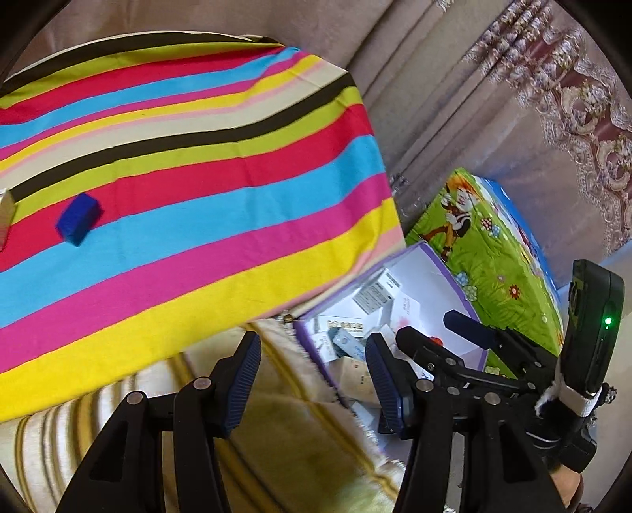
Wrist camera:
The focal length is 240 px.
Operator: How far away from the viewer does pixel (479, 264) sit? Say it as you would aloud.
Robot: Fifty-six centimetres.
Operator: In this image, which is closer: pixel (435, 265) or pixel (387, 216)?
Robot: Pixel (387, 216).
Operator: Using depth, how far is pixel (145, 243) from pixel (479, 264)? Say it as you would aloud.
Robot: Seventy-two centimetres.
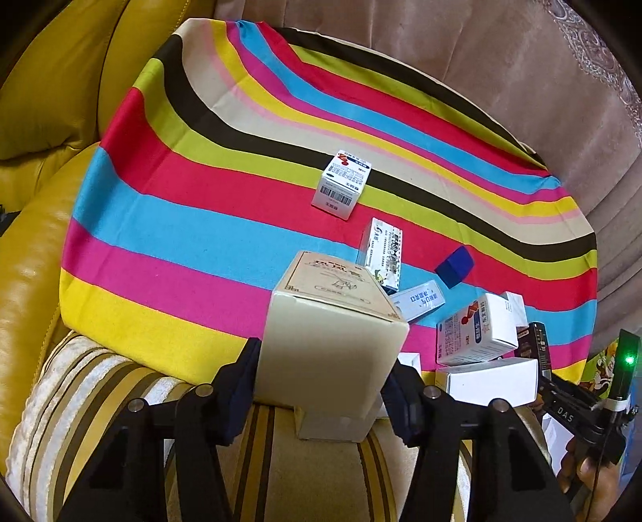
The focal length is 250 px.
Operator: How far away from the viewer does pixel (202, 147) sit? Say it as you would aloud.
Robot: Twenty-five centimetres.
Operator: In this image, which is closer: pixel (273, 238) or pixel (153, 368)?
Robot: Pixel (153, 368).
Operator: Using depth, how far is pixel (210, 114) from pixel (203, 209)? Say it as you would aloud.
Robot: Sixteen centimetres.
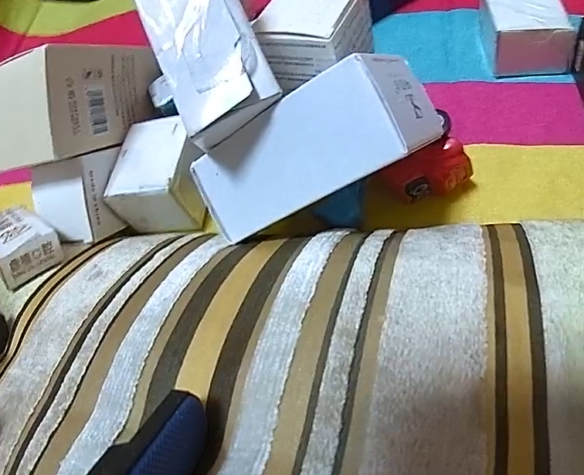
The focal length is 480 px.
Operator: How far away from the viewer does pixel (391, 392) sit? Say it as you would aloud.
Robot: Ten centimetres.
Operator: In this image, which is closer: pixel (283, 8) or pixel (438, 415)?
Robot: Pixel (438, 415).
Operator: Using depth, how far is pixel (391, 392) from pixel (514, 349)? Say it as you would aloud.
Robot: Three centimetres.
